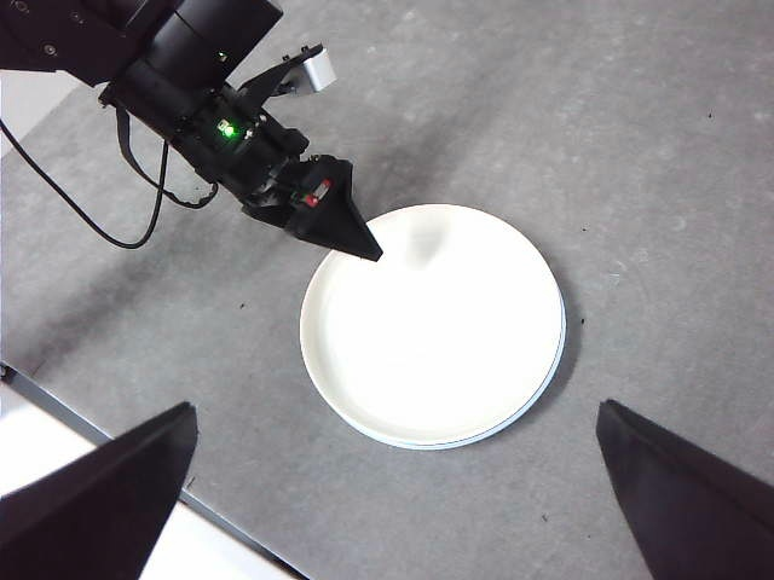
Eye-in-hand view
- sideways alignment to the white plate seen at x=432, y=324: 2.9 cm to the right.
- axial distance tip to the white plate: 29.9 cm.
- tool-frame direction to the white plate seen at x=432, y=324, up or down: Down.
